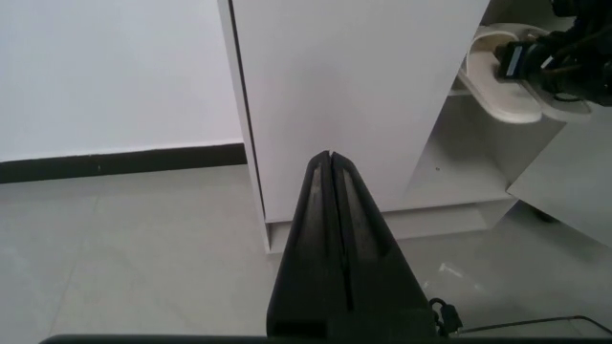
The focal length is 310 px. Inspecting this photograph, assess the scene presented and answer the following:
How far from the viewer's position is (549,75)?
319 mm

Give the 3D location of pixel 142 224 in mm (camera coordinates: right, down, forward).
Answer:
(-321, 98, 615)

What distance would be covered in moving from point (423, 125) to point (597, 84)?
6.12 inches

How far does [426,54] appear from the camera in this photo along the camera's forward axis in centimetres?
29.1

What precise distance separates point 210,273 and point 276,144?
1.093 ft

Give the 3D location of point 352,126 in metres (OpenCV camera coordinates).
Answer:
(0.053, -0.054, 0.349)

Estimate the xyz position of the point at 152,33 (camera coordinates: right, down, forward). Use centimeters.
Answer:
(-23.5, -21.8, 48.0)

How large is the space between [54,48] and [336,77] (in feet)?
1.537

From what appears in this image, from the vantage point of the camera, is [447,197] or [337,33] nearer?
[337,33]

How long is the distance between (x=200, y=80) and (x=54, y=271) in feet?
1.439

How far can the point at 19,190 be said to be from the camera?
65.1cm

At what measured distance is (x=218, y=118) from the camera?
1.999 ft

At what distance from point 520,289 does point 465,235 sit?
0.130 m

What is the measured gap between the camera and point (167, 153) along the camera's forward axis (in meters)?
0.645

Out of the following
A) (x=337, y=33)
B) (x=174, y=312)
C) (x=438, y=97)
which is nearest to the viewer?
(x=337, y=33)

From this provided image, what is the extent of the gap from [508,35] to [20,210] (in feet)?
2.931

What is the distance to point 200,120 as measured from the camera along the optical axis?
0.608m

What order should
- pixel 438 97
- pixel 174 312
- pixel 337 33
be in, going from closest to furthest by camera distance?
pixel 337 33, pixel 438 97, pixel 174 312

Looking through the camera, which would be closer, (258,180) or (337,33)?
(337,33)

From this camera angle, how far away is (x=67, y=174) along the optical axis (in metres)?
0.651

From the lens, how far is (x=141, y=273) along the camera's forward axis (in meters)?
0.564

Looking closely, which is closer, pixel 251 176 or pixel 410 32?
pixel 410 32

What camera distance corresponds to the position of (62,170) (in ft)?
2.116
